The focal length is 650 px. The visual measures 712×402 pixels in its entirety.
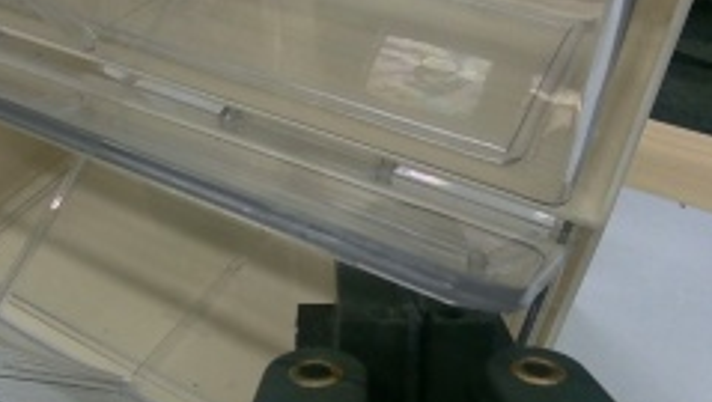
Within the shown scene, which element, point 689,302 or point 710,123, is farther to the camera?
point 710,123

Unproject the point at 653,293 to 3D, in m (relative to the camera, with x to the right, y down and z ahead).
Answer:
(0.129, 0.040, 0.284)

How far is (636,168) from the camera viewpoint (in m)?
0.376

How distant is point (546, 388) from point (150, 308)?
231 millimetres

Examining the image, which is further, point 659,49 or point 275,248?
point 275,248

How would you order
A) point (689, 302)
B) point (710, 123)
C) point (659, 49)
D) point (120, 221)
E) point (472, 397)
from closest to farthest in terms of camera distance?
point (472, 397) → point (659, 49) → point (689, 302) → point (120, 221) → point (710, 123)

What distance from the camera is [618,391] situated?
25.0 centimetres

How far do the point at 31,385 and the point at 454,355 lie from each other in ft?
0.740

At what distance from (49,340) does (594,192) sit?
227 mm

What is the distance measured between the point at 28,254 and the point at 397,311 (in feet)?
0.863

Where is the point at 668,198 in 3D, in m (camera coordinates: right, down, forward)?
(0.169, -0.001, 0.356)

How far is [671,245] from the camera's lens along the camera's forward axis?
11.94 inches

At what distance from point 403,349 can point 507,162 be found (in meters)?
0.066

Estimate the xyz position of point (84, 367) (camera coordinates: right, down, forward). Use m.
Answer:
(-0.109, 0.067, 0.253)

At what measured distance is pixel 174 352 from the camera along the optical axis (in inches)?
10.10

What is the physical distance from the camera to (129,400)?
243mm

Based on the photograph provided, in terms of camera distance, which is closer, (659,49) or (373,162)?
(659,49)

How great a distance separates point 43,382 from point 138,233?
81 mm

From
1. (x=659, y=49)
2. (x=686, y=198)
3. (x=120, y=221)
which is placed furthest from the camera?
(x=686, y=198)

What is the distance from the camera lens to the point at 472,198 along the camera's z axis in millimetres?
123

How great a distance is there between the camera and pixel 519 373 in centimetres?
7.3

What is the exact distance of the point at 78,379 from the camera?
0.819 feet

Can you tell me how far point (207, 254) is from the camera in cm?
29.3
